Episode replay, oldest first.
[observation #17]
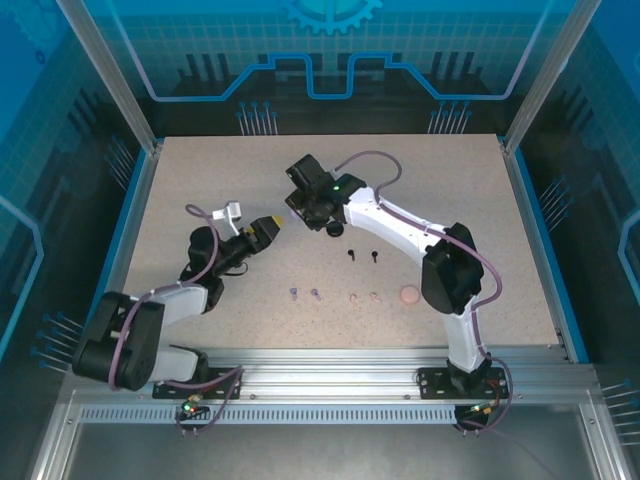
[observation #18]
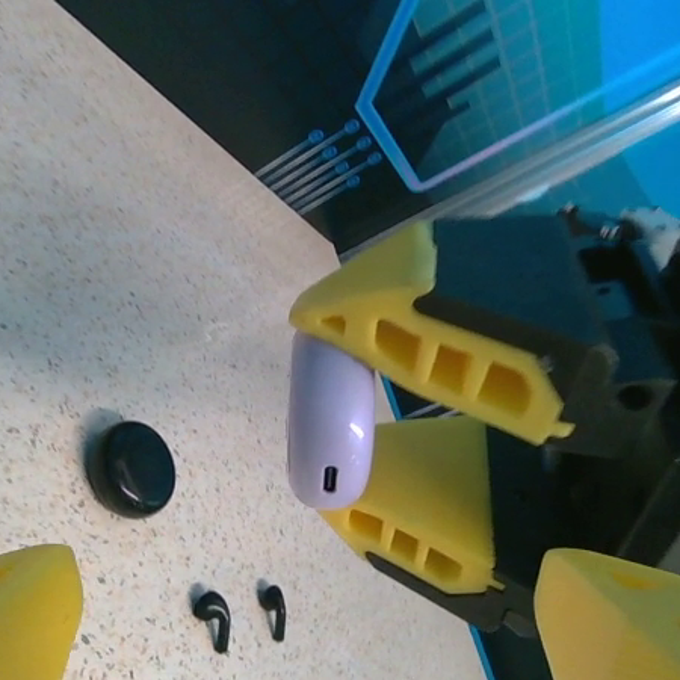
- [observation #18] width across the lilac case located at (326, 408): 20 mm
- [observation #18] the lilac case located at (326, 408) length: 39 mm
